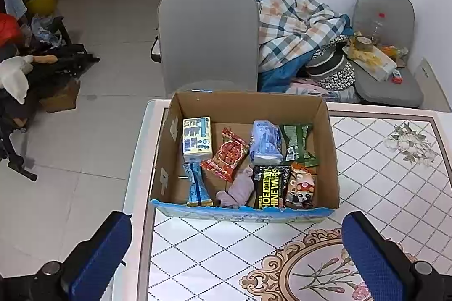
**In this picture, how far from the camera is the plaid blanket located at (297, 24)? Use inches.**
Approximately 42.2in.

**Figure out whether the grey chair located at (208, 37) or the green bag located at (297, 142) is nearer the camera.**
Should be the green bag.

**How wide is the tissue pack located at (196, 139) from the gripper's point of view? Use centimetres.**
Probably around 6.3cm.

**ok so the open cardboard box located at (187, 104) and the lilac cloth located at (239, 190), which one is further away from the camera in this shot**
The open cardboard box, I'd say.

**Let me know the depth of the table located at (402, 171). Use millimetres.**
It's about 551mm away.

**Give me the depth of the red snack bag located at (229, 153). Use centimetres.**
Around 54.6cm.

